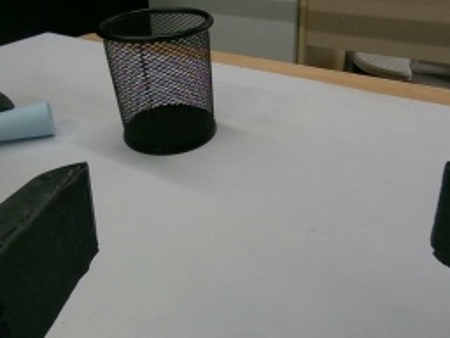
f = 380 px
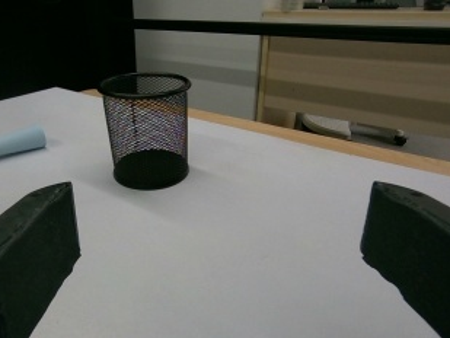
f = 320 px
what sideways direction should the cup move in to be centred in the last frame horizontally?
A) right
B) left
A
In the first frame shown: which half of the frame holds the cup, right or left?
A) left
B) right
A
